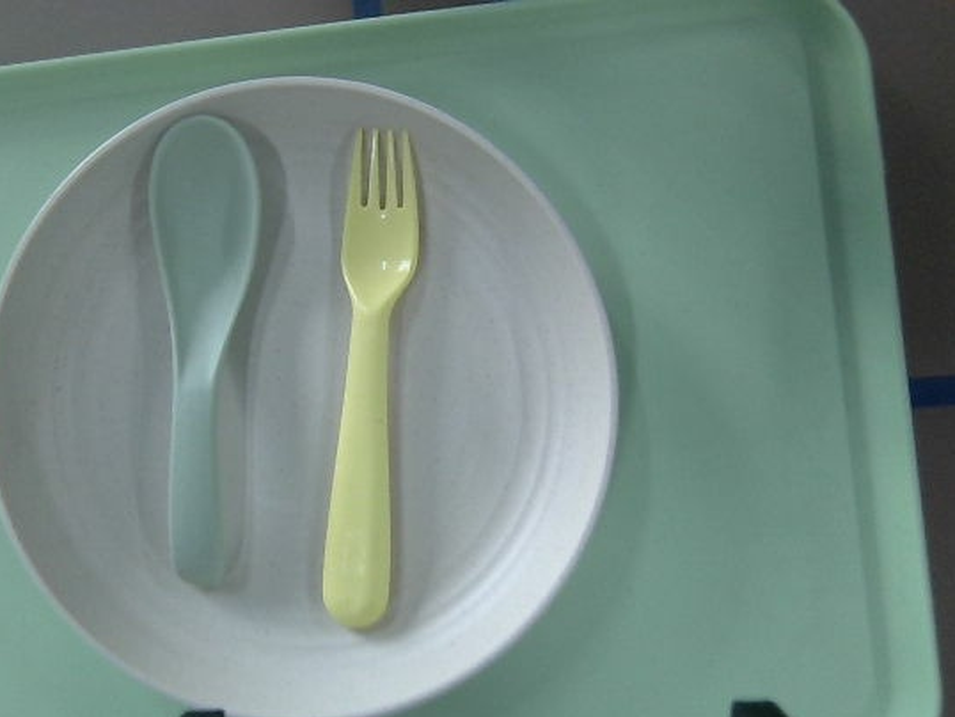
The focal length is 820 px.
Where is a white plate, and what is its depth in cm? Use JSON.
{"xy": [505, 394], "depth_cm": 27.2}
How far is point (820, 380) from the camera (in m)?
0.271
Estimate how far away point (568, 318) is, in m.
0.256
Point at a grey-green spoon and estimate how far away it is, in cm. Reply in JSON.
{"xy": [205, 204], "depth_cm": 27.2}
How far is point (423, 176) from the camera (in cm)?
26.9
